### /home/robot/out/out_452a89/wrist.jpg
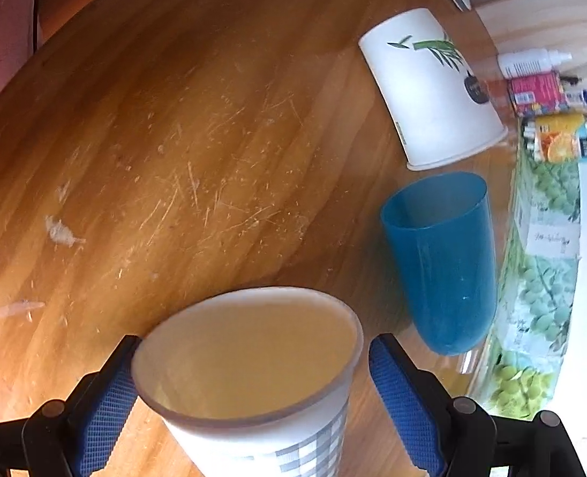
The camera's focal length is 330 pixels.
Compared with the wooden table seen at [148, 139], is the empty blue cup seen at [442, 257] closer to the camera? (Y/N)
N
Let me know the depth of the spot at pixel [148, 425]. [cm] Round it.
11 centimetres
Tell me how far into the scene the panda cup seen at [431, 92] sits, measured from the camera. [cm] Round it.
15 centimetres
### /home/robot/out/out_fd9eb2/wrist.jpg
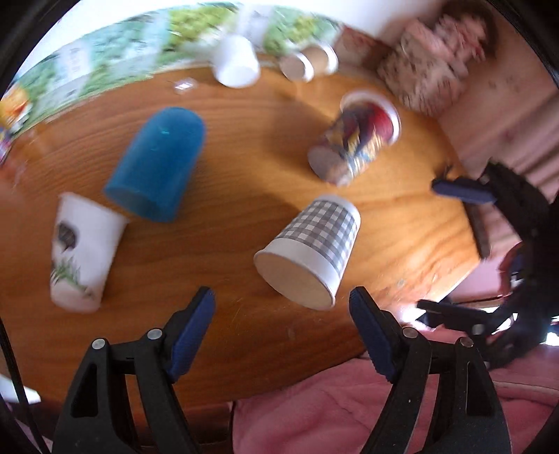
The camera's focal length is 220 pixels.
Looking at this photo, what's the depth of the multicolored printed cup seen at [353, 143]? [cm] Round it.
19 centimetres
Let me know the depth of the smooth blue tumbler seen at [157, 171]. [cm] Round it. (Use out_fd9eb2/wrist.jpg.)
14 centimetres
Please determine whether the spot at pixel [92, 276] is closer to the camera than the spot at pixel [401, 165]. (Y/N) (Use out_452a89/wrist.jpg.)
Y
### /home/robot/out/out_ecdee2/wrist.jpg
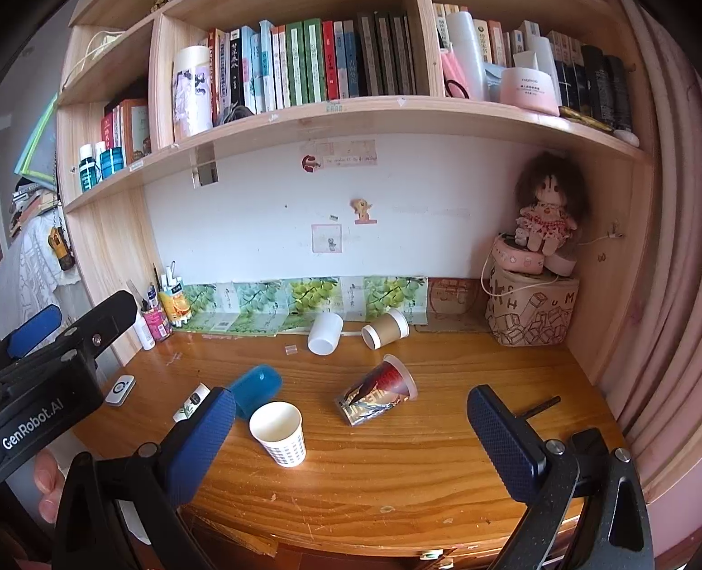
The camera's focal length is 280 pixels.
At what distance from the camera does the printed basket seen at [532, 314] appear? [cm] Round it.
50 centimetres
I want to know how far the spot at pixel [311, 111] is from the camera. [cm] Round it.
27 centimetres
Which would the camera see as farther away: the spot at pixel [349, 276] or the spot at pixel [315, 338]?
the spot at pixel [349, 276]
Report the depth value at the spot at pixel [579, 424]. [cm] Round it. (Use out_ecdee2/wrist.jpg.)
32 centimetres
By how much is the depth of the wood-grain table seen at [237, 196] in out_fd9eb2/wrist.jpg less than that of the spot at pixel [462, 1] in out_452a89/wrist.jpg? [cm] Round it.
9 centimetres
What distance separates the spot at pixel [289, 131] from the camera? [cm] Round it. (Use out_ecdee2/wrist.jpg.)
38 centimetres
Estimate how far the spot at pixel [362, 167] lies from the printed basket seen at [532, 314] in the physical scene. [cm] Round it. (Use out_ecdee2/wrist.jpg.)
48 centimetres
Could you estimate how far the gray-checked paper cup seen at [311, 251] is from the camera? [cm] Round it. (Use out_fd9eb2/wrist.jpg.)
14 centimetres
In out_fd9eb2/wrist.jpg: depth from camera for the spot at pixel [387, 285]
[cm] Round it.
23 centimetres
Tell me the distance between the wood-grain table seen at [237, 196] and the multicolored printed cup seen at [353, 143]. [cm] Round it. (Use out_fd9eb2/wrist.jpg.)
13 centimetres
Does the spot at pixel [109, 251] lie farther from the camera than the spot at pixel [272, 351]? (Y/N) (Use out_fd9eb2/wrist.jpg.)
N
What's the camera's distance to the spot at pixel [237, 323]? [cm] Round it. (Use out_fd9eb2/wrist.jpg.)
18 centimetres
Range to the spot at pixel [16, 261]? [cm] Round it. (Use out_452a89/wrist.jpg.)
8 centimetres
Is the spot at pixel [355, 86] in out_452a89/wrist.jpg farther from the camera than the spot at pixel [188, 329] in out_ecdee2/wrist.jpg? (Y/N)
N
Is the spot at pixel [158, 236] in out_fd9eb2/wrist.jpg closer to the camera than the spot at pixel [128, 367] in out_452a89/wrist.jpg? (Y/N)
N
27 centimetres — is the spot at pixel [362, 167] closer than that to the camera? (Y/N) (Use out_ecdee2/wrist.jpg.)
N
